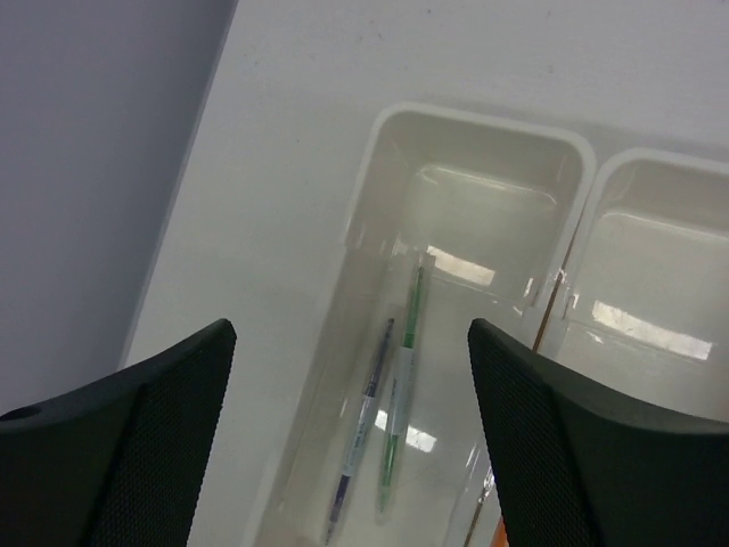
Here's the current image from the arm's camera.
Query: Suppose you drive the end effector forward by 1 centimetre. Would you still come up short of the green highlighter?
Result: Yes
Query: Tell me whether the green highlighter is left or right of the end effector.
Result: Right
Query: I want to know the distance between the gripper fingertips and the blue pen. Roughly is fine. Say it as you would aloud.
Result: Twelve centimetres
